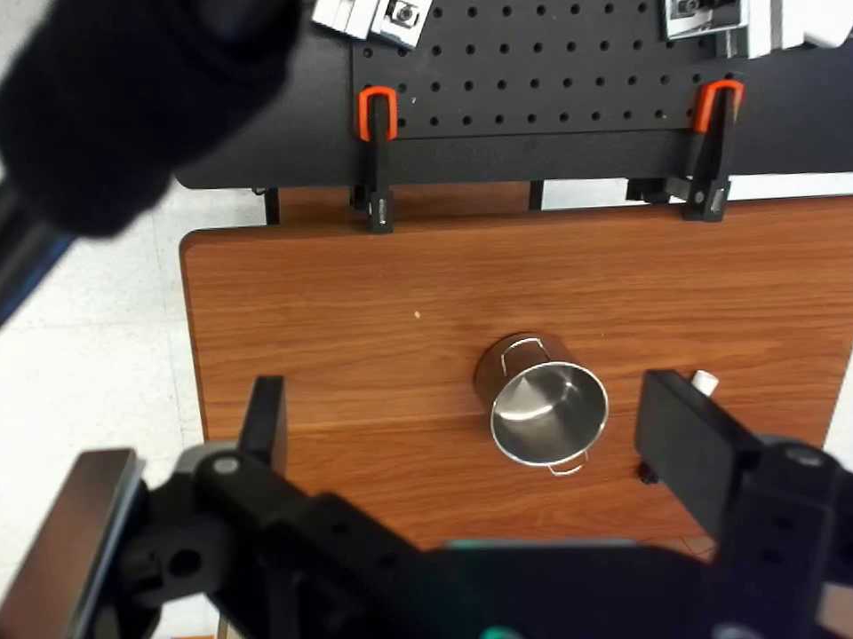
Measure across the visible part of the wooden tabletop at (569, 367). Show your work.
Real size ≈ 60.6 cm
Endpoints: (194, 359), (844, 374)
Size in pixels = √((844 - 194)² + (374 - 359)²) = 650 px
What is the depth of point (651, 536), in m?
0.69
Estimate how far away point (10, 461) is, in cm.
149.2
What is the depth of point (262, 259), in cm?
52.6
